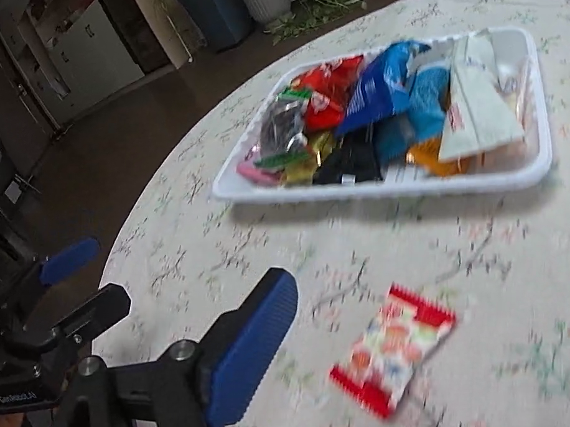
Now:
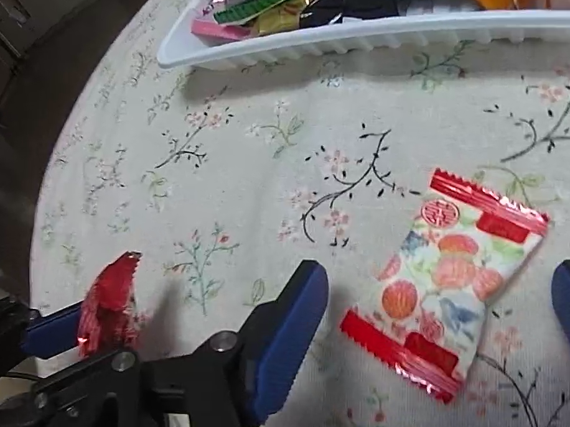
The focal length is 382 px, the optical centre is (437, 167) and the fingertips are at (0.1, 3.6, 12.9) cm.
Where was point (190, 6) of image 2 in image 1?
[235, 150]
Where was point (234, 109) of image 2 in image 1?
[270, 234]
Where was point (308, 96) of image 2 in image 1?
[319, 230]
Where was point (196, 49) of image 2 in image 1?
[241, 189]
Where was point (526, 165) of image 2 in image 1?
[451, 282]
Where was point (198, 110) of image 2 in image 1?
[243, 230]
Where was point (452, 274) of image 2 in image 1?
[392, 345]
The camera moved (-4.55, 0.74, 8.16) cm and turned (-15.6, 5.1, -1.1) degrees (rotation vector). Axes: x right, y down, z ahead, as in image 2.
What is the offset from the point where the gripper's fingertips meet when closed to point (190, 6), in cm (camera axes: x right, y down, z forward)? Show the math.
Same point in image 1: (235, 150)
Lens distortion: too large to triangulate
Depth ≈ 20.5 cm
Right of the camera ≈ -17.0 cm
Down from the camera ≈ -11.1 cm
Offset = (right, down, depth) - fingertips = (-17.0, -11.1, 20.5) - (0.1, 3.6, 12.9) = (-17.1, -14.7, 7.6) cm
Between the fingers? no
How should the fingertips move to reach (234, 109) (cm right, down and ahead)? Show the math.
Same point in image 1: (270, 234)
Lens distortion: too large to triangulate
Depth ≈ 18.8 cm
Right of the camera ≈ -11.2 cm
Down from the camera ≈ -3.2 cm
Offset = (right, down, depth) - fingertips = (-11.2, -3.2, 18.8) - (0.1, 3.6, 12.9) = (-11.3, -6.8, 5.9) cm
Between the fingers? no
